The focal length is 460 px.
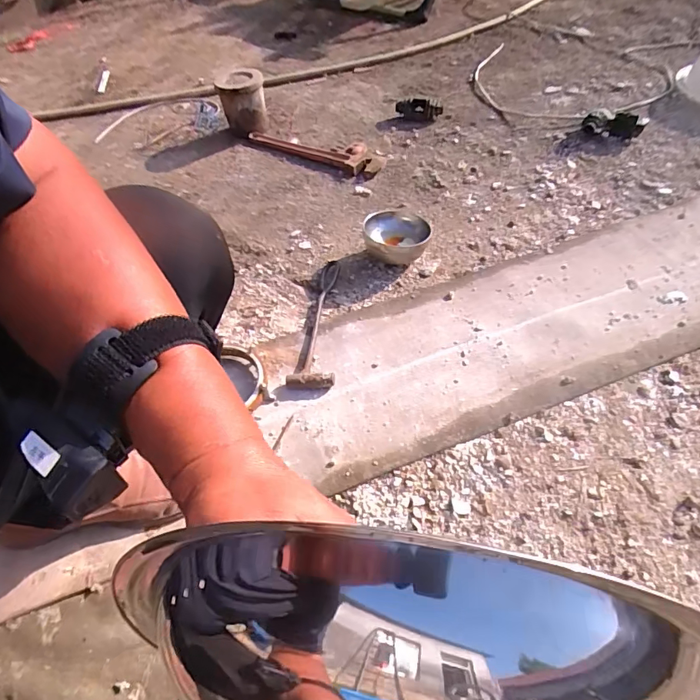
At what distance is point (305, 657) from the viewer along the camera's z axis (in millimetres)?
171

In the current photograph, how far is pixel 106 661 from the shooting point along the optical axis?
1.626ft

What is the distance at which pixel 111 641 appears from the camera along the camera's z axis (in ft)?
1.67

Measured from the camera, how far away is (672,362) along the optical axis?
2.203 feet

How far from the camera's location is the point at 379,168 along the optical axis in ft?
3.62

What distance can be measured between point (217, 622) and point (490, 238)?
84.5 cm

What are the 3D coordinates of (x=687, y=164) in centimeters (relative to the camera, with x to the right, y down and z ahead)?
(68.2, -37.6, 92.2)

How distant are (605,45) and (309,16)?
53.63 inches

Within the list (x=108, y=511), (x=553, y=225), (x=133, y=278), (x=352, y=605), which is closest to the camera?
(x=352, y=605)

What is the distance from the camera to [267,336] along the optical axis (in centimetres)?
81.7

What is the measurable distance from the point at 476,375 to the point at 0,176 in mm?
612

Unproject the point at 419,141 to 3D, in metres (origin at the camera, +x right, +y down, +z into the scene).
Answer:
(0.179, -0.535, 1.173)

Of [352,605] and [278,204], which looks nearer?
[352,605]

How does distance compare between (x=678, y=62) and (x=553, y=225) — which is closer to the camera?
(x=553, y=225)

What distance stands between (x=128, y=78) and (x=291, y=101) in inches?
30.15

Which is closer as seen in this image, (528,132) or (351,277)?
(351,277)

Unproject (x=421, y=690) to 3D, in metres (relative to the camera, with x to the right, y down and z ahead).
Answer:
(0.025, 0.119, 0.160)

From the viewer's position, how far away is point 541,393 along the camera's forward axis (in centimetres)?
66.0

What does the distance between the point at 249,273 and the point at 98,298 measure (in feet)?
2.31

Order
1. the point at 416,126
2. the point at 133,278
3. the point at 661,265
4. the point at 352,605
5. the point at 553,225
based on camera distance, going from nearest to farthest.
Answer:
the point at 352,605 < the point at 133,278 < the point at 661,265 < the point at 553,225 < the point at 416,126

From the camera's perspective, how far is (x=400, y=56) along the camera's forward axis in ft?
4.89

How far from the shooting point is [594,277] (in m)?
0.79
